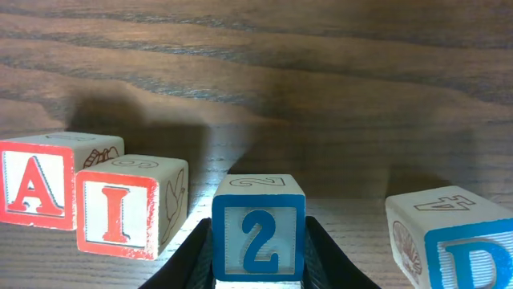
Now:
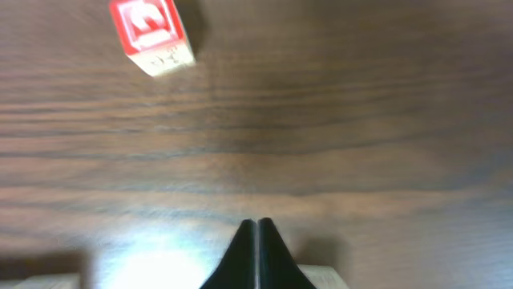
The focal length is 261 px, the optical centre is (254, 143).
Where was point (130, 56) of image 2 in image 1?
out of view
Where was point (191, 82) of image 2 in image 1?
out of view
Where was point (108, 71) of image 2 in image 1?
out of view
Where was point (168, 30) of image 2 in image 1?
out of view
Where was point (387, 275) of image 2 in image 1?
out of view
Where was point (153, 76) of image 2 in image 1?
out of view
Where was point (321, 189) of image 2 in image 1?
out of view
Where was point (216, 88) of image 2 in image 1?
out of view
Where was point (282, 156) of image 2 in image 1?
out of view
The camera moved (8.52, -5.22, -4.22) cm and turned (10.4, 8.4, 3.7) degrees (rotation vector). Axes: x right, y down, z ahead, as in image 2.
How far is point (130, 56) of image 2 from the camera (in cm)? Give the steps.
In image 1: out of view, so can't triangulate
Depth by eye: about 12.9 cm
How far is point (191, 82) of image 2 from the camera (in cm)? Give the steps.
In image 1: out of view, so can't triangulate
Depth by eye: about 15.8 cm
